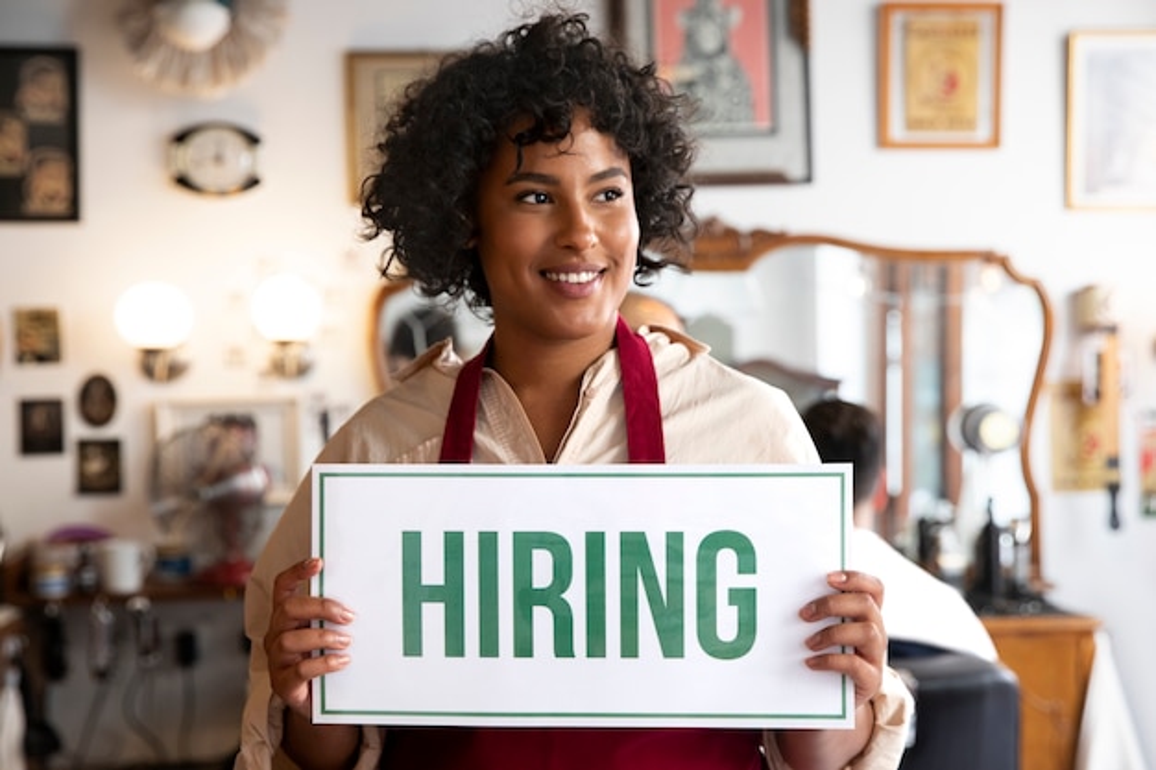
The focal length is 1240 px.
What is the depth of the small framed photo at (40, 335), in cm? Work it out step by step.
Edges: (36, 308), (36, 363)
True size ~ 17.0 cm
Size in the image = 363 - 308 = 55 px
Depth = focal length * true size / size in the image = 1240 * 17.0 / 55 = 383.3 cm
